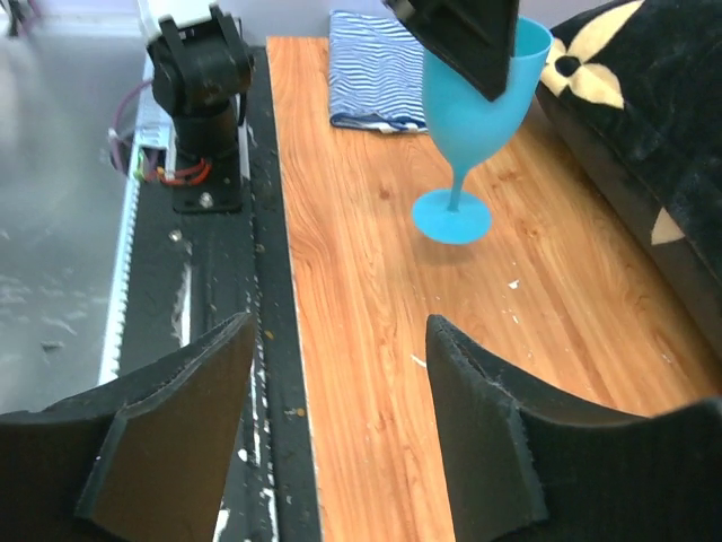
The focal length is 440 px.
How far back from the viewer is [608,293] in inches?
18.30

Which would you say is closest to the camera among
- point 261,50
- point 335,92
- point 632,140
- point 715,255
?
point 715,255

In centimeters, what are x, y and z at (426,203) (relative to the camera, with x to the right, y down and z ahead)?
(6.5, -6.0, 41.2)

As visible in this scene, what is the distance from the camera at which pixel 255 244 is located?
44.8 cm

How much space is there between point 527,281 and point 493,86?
24.6 centimetres

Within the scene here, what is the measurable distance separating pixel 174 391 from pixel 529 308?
0.414 m

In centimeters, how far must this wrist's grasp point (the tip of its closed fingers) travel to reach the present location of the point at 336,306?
26.7

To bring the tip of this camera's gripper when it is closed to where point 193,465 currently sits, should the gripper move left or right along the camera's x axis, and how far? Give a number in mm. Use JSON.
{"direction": "left", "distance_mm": 29}

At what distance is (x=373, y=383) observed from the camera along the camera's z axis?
37.7cm

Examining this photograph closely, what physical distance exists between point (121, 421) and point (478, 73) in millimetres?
269

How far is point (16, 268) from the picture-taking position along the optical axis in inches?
15.45

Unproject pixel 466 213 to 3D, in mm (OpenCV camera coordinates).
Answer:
(100, -50, 405)

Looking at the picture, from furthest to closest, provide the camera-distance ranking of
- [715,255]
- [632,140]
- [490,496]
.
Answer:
[632,140], [715,255], [490,496]

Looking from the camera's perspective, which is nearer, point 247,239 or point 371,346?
point 371,346

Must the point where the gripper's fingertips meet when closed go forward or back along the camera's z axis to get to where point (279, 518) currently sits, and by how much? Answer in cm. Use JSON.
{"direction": "forward", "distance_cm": 16.5}

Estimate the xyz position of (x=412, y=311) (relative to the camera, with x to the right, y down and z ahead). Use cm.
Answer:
(5.2, 4.1, 42.3)

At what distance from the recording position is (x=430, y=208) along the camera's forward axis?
1.341 ft

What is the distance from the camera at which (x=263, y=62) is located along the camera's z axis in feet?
2.106

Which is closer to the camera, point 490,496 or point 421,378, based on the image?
point 490,496

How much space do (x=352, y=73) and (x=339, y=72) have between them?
0.019 metres

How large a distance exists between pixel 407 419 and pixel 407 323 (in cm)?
9.0

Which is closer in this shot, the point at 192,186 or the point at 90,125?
the point at 192,186

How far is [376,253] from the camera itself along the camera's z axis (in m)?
0.458

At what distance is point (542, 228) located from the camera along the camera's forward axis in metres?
0.508

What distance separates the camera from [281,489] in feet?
1.072

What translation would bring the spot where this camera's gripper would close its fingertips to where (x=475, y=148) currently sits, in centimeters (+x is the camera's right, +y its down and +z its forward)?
(9.2, -10.7, 17.0)

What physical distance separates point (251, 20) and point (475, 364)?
75.3 centimetres
